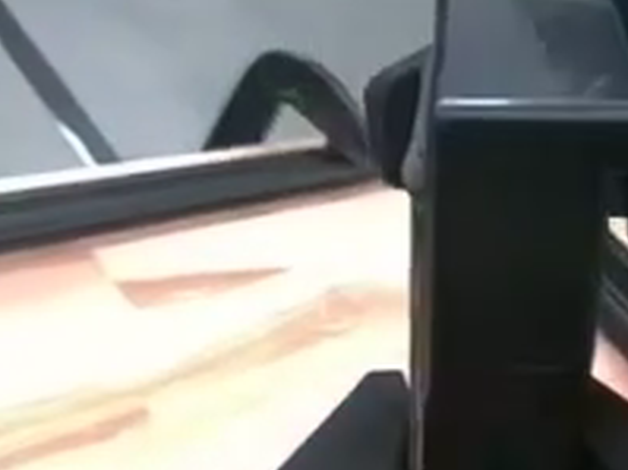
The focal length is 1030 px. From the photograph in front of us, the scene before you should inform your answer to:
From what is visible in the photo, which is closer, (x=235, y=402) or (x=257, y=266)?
(x=235, y=402)

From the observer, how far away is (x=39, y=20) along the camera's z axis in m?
2.12

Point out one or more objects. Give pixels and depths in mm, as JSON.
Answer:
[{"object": "black oblong block", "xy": [503, 294], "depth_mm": 76}]

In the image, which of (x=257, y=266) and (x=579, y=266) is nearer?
(x=579, y=266)

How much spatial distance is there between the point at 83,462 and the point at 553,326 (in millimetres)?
362

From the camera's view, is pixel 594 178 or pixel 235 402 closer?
pixel 594 178

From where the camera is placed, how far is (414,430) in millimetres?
85

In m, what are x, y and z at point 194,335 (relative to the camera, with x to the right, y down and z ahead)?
(-0.056, 0.048, 0.490)

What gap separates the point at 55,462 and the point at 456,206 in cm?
36.2

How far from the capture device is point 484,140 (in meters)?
0.07

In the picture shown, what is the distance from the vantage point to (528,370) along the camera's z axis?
0.08 meters

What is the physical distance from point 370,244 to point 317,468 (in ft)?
1.74

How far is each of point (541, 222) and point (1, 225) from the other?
42.4 cm

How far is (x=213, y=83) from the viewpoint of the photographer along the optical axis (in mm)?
2235

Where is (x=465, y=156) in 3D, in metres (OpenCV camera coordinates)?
(0.011, -0.006, 0.073)

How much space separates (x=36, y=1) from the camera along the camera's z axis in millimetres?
2160

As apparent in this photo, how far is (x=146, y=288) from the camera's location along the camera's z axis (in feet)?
1.64

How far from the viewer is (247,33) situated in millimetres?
2468
